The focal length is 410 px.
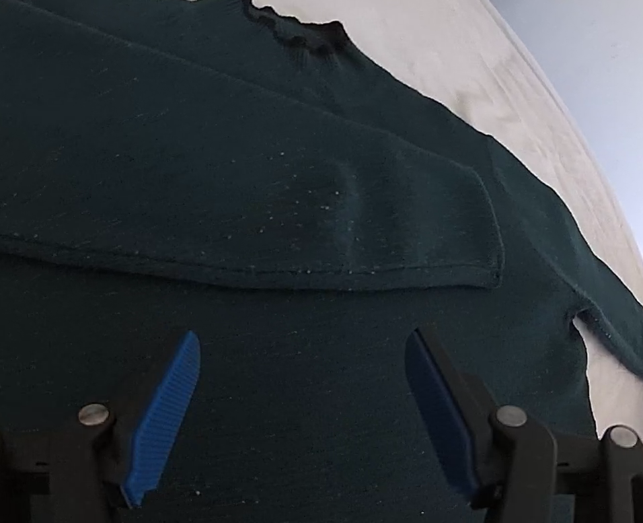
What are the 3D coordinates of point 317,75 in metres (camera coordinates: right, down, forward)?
(-0.001, -0.116, 0.237)

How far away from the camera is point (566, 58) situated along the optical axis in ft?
4.05

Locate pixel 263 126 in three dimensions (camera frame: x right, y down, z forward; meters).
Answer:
(-0.028, -0.065, 0.189)

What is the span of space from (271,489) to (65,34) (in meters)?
0.21

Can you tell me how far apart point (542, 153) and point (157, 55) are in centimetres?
45.1

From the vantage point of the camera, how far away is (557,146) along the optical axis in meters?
0.50

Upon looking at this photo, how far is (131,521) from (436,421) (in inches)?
3.61

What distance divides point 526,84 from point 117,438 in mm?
707

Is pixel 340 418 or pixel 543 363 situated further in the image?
pixel 543 363

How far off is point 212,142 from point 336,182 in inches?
2.52

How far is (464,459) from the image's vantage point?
0.233ft

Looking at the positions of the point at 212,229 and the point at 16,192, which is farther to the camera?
the point at 212,229

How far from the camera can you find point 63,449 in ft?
0.20

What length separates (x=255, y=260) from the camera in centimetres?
15.7

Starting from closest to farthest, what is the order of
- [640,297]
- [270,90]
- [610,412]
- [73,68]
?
[73,68], [270,90], [610,412], [640,297]

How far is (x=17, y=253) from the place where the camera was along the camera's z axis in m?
0.11

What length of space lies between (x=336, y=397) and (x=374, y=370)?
0.075ft

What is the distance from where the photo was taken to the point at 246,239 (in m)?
0.16

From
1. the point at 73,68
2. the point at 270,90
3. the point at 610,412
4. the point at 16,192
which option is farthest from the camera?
the point at 610,412

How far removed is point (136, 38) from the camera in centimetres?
17.0

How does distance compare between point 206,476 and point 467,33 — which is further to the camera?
point 467,33

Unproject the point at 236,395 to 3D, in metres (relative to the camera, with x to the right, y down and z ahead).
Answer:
(-0.028, 0.046, 0.131)

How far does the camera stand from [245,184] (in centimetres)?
16.9
